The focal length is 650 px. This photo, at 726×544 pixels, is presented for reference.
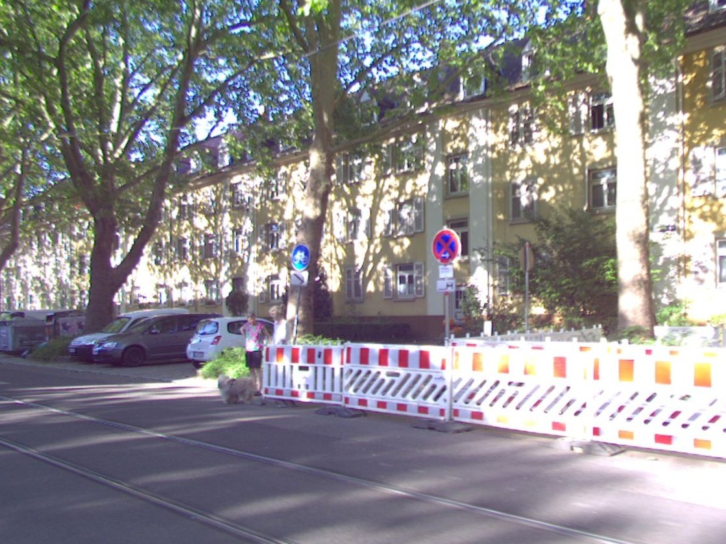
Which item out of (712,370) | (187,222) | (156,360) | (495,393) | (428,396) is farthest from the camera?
(187,222)

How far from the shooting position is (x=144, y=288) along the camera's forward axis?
163 ft

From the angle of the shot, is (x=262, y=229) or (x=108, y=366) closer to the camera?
(x=108, y=366)

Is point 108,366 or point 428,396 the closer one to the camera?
point 428,396

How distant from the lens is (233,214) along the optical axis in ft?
134

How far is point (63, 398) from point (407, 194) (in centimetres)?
2033

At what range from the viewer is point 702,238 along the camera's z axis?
788 inches

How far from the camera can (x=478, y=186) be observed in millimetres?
27217

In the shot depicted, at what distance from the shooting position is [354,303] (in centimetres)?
3284

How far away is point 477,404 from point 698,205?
1401cm

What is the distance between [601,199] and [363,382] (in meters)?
14.2

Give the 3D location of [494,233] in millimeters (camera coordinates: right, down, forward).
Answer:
(5522, -1555, 26764)

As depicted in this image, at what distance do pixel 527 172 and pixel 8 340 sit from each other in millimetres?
22313

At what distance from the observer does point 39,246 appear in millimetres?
64961

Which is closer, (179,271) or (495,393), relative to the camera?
(495,393)

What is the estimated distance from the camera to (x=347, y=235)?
33654mm

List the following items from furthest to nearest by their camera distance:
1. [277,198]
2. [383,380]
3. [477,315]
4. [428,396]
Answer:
[277,198], [477,315], [383,380], [428,396]

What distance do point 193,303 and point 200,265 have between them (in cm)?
258

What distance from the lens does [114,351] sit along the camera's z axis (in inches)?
809

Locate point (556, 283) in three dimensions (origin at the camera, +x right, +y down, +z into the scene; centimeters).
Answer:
(617, 33, 2005)

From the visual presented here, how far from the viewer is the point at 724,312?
54.1ft

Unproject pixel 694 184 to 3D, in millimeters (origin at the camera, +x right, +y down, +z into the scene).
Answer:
(10780, -2792, 20250)

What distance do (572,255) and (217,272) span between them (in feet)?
86.9
